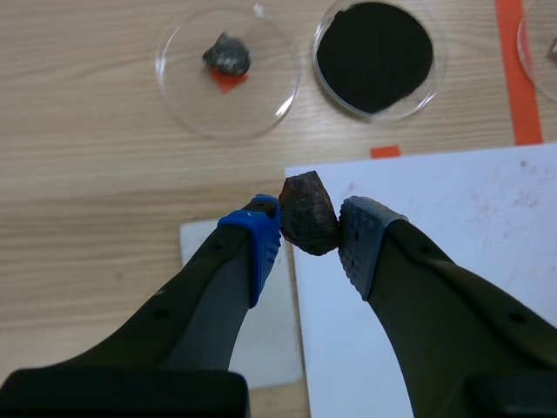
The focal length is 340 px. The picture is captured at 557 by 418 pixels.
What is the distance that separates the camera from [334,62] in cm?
22.9

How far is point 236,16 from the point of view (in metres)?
0.23

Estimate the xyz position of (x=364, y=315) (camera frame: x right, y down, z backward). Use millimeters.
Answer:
(53, 64, -218)

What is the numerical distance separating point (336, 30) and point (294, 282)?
172 mm

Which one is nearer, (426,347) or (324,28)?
(426,347)

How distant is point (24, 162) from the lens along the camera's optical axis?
215 millimetres

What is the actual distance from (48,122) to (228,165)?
4.67 inches

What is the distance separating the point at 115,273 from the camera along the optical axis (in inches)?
8.34

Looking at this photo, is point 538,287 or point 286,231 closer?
point 286,231

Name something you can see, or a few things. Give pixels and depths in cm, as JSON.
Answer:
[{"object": "white slab", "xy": [267, 335], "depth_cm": 21.0}, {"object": "grey mineral", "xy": [227, 52], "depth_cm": 20.7}, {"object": "dark brown mineral", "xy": [309, 215], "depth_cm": 13.8}, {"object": "white paper", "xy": [452, 226], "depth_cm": 22.6}]

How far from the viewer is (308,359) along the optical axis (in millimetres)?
214

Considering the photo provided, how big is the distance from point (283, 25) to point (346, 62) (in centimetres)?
5.0

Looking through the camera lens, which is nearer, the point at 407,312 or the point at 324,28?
the point at 407,312

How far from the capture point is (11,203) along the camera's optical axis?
212mm

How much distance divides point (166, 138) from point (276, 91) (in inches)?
3.08

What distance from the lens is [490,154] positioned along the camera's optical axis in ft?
0.76

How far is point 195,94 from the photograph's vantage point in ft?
0.73

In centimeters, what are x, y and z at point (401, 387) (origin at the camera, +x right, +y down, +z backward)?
(7.6, 10.9, -21.5)
